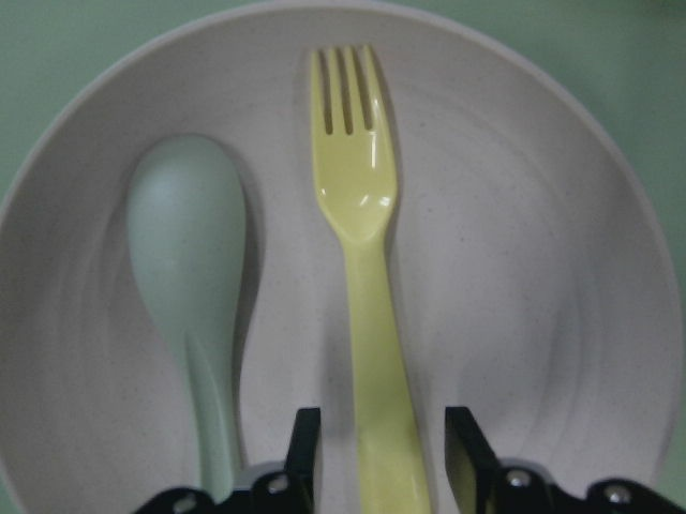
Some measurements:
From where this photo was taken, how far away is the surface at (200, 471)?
16.5 centimetres.
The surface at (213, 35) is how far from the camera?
13.7 centimetres.
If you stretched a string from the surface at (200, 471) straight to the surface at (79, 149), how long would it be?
10.9 centimetres.
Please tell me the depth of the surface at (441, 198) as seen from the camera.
15.8 centimetres.
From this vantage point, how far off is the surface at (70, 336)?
16.6 centimetres.
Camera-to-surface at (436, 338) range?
16.2 centimetres.
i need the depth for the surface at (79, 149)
14.8 centimetres.
